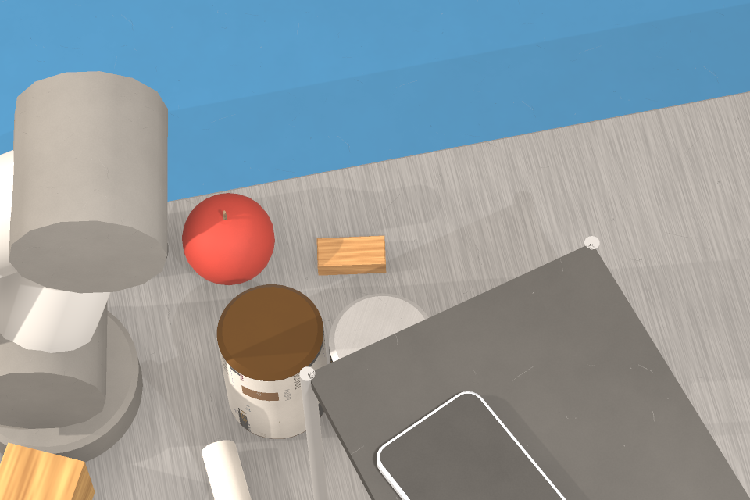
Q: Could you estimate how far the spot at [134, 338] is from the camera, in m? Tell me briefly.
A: 1.72 meters or so.
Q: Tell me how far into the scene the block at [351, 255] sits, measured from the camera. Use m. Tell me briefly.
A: Roughly 1.73 meters from the viewpoint.
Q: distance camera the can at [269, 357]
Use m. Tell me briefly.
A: Approximately 1.59 meters.
